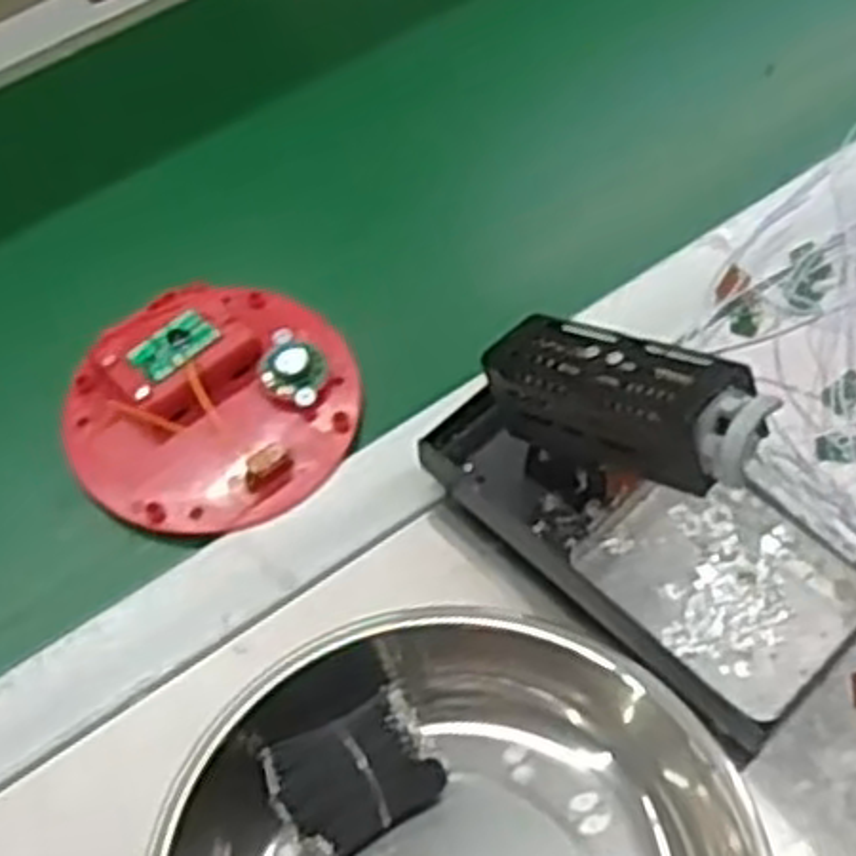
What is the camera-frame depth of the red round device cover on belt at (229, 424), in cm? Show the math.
Opposite edges: (62, 409), (363, 409)
Actual size parallel to the image plane ≈ 12.6 cm
Size in the image = 363 − 62 = 301 px
Focal length ≈ 1250 px
Distance = focal length × actual size / size in the image = 1250 × 12.6 / 301 = 52.3 cm
